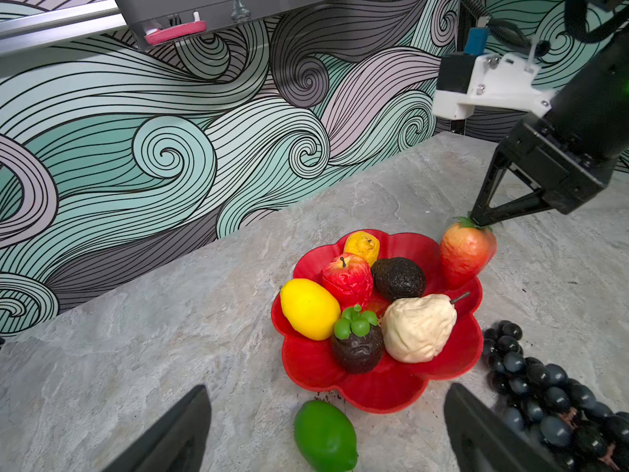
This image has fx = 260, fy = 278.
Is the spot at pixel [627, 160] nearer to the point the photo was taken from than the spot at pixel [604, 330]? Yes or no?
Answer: no
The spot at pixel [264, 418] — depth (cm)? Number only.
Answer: 29.9
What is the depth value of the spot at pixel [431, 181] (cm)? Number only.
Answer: 58.5
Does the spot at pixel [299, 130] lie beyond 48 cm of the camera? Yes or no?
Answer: yes
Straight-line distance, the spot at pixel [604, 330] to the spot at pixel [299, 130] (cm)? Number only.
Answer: 59.9
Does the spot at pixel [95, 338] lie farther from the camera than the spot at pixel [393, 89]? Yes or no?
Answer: no
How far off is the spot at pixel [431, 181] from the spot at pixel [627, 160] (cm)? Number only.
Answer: 36.8
